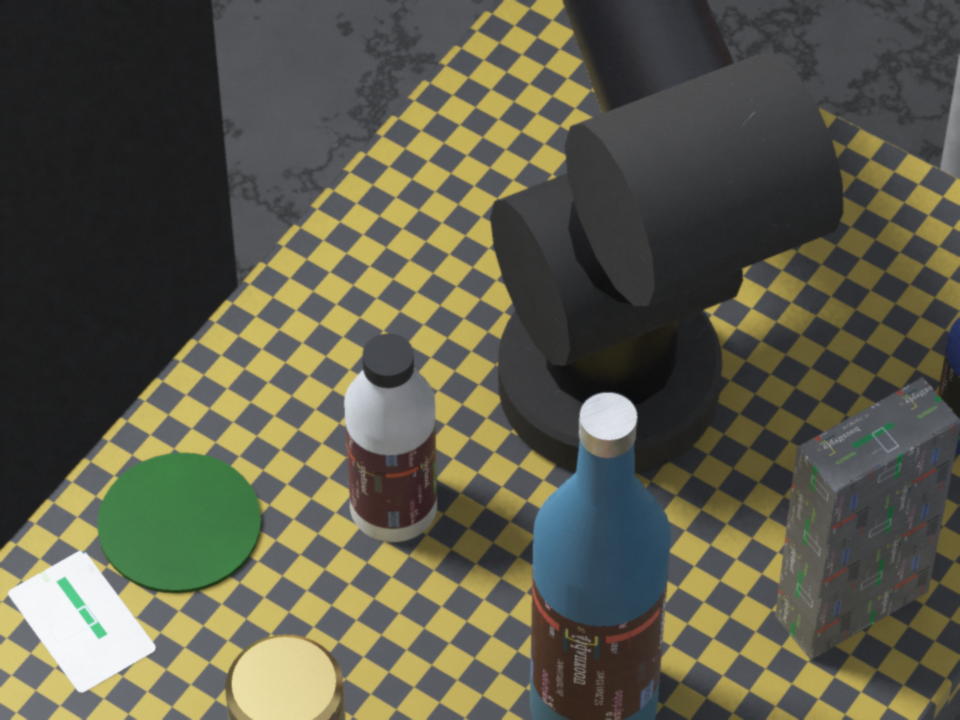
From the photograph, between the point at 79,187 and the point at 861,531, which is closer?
the point at 861,531

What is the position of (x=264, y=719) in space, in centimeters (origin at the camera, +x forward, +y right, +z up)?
(199.4, -11.9, -19.9)

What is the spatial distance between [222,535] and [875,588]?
39.9cm

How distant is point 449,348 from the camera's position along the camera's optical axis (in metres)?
2.289

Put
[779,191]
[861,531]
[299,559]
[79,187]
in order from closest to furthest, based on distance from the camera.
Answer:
[779,191] → [861,531] → [299,559] → [79,187]

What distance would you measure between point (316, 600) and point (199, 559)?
3.02 inches

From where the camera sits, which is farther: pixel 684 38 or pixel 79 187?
pixel 79 187

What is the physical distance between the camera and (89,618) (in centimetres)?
217.3

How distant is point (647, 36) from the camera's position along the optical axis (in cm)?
203.9

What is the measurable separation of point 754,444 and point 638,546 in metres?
0.304

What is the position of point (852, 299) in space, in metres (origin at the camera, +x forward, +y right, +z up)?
(2.311, 0.239, 0.039)

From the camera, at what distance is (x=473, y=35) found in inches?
96.03

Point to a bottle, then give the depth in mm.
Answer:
[391,443], 2117 mm

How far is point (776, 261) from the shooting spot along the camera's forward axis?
2.329 meters

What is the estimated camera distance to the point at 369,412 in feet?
6.915

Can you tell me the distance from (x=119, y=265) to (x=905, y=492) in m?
0.983

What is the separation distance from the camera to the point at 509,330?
7.396ft

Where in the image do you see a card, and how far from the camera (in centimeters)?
(81, 621), 217.2 centimeters

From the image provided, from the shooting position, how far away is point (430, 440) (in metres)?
2.140
